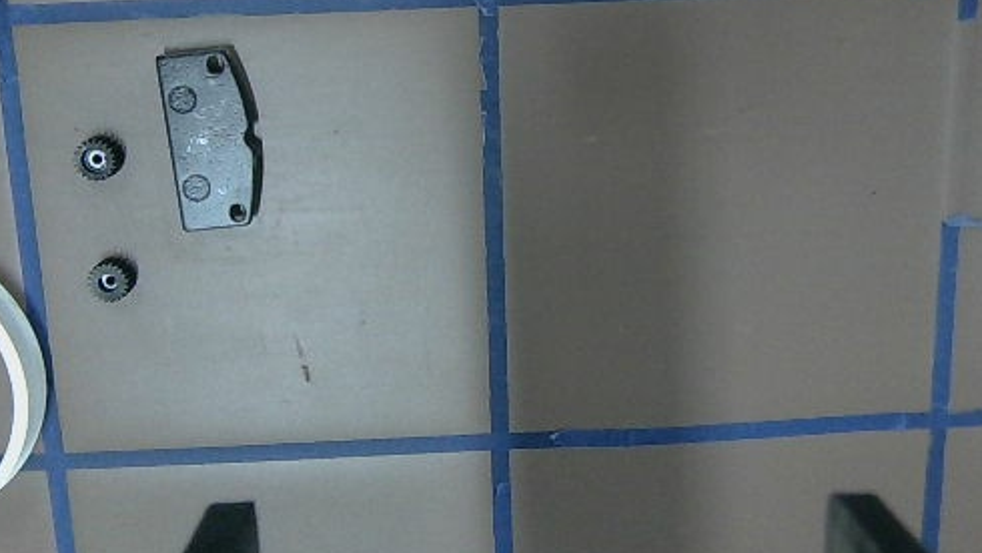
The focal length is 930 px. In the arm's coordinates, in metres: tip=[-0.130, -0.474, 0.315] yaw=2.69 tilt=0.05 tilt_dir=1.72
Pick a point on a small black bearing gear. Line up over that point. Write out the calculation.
Small black bearing gear: at (101, 157)
Where the gripper would land: (476, 199)
Offset right in the image: about -0.188 m
Offset up in the image: about 0.026 m
Image right, in the arm's axes = (cos(yaw), sin(yaw)) = (cos(2.69), sin(2.69)) = (-0.900, 0.436)
Image up, in the arm's axes = (-sin(yaw), cos(yaw)) = (-0.436, -0.900)
Move = offset right * image right + offset up * image up = -0.188 * (-0.900, 0.436) + 0.026 * (-0.436, -0.900) = (0.158, -0.105) m
Target = tip + move = (-0.130, -0.474) + (0.158, -0.105) = (0.028, -0.579) m
Length of the move = sqrt(0.158^2 + (-0.105)^2) = 0.190 m
Lined up before moving (within 0.02 m)? 0.190 >= 0.02, so no
